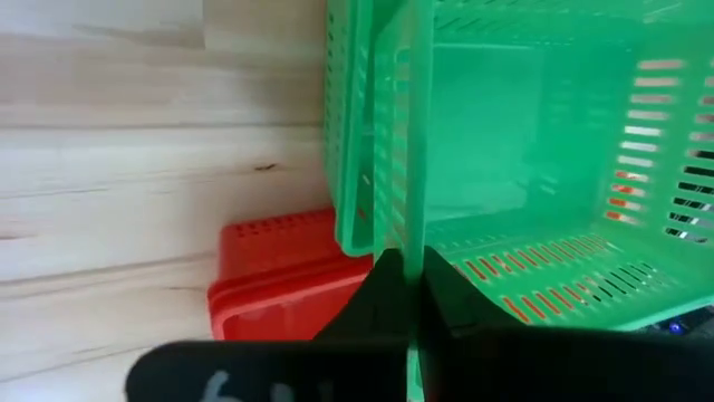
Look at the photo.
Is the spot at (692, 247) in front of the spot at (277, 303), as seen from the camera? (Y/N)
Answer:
N
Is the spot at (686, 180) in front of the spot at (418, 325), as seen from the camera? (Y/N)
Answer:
N
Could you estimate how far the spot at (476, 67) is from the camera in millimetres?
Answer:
The distance from the camera to the spot at (476, 67) is 210 millimeters.
